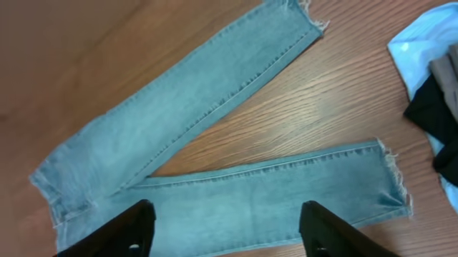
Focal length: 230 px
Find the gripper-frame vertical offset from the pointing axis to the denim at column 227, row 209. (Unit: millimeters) down 294 millimeters
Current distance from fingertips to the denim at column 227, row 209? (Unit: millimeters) around 424 millimeters
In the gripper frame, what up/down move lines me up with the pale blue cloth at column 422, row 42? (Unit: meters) up 0.044 meters
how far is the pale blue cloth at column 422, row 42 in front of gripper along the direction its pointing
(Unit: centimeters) around 30.0 centimeters
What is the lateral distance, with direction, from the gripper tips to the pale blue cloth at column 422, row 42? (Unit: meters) right 0.293 meters
